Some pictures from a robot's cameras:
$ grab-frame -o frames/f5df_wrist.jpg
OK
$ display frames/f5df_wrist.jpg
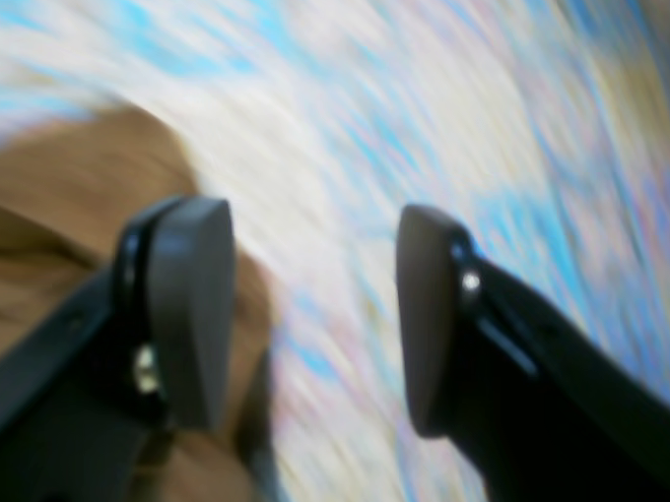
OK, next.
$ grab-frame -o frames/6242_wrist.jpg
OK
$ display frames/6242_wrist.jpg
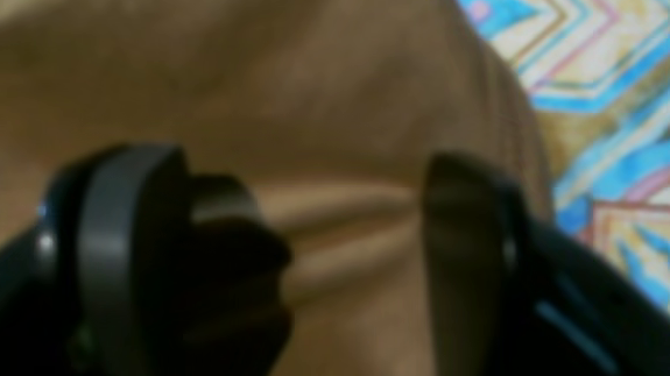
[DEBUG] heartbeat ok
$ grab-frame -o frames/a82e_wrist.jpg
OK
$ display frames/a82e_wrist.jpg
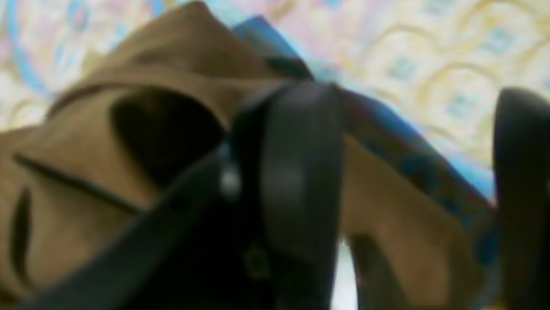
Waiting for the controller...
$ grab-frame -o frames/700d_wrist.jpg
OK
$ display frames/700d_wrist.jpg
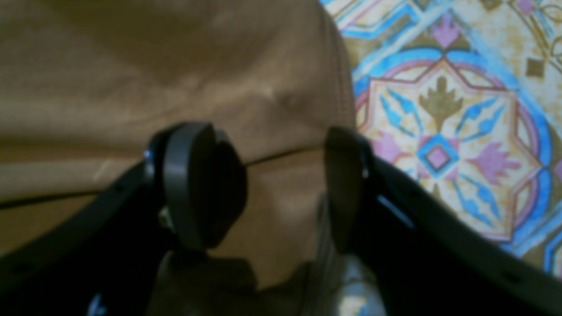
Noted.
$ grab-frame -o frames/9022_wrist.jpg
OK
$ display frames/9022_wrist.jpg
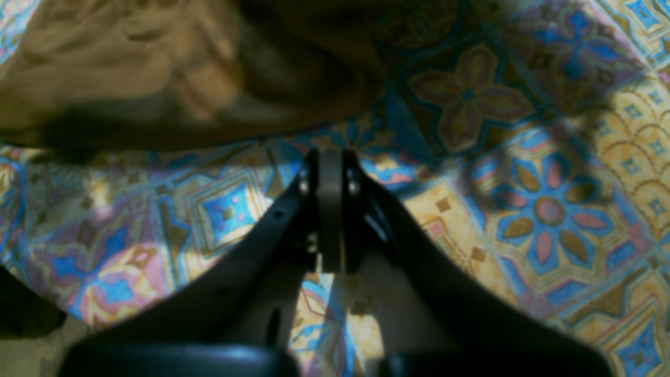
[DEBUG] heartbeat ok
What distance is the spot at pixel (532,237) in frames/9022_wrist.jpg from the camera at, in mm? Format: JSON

{"result_mm": 170}

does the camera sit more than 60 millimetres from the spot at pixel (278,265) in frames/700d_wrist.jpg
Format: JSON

{"result": true}

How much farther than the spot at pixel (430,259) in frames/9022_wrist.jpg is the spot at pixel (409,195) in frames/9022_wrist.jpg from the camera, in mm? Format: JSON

{"result_mm": 119}

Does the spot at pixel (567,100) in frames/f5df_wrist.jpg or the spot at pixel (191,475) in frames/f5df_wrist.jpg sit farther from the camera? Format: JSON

{"result": "spot at pixel (567,100) in frames/f5df_wrist.jpg"}

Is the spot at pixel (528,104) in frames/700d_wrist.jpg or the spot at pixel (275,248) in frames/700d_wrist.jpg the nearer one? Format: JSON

{"result": "spot at pixel (275,248) in frames/700d_wrist.jpg"}

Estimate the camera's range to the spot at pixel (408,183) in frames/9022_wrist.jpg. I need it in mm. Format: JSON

{"result_mm": 188}

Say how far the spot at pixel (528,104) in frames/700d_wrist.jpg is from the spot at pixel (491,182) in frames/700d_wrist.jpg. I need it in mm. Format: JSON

{"result_mm": 35}

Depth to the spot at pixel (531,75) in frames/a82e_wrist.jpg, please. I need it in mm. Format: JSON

{"result_mm": 195}

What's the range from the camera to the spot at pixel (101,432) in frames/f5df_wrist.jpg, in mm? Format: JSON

{"result_mm": 77}

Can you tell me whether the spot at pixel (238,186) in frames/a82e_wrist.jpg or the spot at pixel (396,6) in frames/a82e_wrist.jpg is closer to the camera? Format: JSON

{"result": "spot at pixel (238,186) in frames/a82e_wrist.jpg"}

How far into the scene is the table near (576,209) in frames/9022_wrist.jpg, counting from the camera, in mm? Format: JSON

{"result_mm": 172}

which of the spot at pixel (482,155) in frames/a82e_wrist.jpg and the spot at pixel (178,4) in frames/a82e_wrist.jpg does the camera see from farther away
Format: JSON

{"result": "spot at pixel (178,4) in frames/a82e_wrist.jpg"}

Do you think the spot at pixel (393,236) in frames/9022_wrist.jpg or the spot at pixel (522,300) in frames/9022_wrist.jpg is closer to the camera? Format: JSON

{"result": "spot at pixel (393,236) in frames/9022_wrist.jpg"}

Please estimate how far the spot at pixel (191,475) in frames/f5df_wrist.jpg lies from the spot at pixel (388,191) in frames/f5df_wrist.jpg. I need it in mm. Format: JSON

{"result_mm": 185}

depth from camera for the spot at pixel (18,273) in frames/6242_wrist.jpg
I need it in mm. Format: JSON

{"result_mm": 79}

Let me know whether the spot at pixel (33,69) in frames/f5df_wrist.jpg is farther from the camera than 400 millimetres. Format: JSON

{"result": false}

